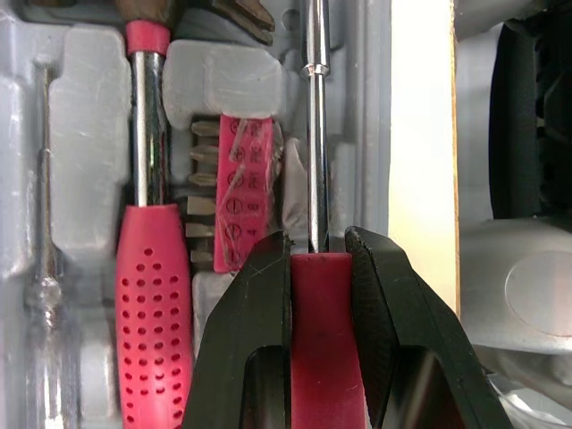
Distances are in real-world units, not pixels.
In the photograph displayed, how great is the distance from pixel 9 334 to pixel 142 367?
3.8 cm

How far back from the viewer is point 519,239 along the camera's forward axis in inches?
9.55

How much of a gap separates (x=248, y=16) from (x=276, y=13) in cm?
1.2

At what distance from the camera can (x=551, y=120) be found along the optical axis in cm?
23.9

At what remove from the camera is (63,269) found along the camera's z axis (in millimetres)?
103

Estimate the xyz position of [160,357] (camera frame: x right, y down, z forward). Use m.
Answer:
(-0.039, 0.043, 0.104)

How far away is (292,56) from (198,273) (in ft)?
0.245

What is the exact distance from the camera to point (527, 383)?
0.262m

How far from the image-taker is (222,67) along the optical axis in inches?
4.08

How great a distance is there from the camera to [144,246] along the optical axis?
0.102m

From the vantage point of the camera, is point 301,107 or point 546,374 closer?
point 301,107

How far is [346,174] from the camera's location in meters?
0.115

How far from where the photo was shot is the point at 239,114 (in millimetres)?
105

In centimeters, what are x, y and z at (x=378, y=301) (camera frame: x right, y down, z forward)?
(1.7, 1.7, 6.6)

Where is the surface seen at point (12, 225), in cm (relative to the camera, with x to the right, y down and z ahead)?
(-7.7, 0.4, 9.6)

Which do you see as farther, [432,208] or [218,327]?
[432,208]

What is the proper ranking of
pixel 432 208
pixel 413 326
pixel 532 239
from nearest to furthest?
pixel 413 326 → pixel 432 208 → pixel 532 239

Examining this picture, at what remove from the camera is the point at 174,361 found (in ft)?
0.348

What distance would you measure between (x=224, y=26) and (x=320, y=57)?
0.031m

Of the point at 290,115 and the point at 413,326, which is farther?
the point at 290,115

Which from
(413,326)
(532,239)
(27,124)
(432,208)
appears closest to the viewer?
(413,326)

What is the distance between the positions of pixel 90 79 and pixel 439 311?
10.6cm
